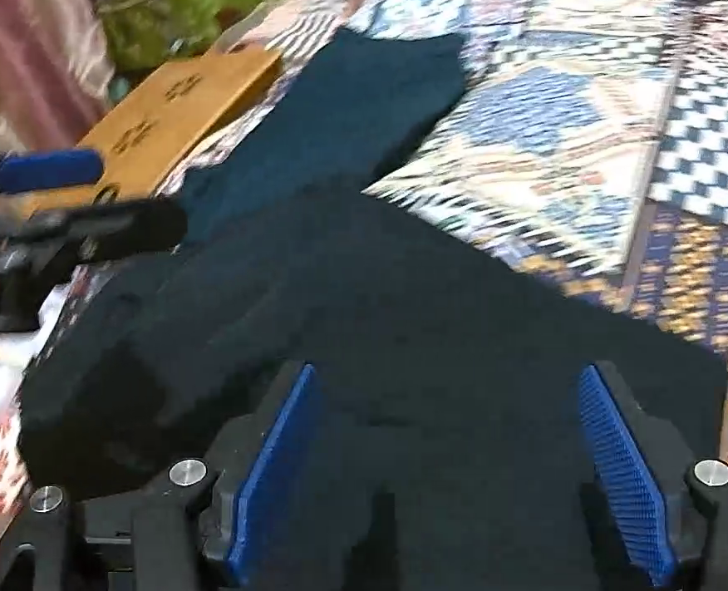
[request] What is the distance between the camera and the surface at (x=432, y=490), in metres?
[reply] 0.173
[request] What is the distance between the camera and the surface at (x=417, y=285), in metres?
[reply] 0.231
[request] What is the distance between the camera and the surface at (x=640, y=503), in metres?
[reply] 0.071
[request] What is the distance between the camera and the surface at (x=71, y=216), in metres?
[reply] 0.125
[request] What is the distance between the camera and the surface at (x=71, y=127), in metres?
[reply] 1.472
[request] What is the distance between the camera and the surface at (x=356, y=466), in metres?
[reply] 0.183
